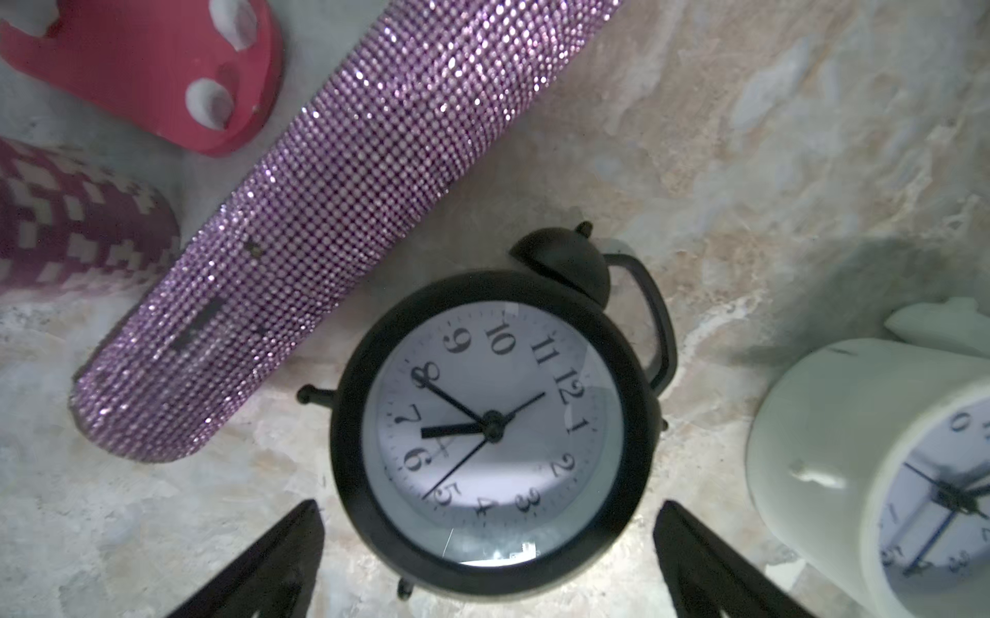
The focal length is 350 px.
Verify: TCP axis passes within 0.008 meters of the black clock.
nope
How far past the fingertips, in the pointing direction, is the glittery microphone, in meters?
0.033
Is the pointing axis of your fingers within 0.05 meters of the glittery microphone?
nope
How much approach distance remains between the fingertips and the black clock, in meters?
0.013
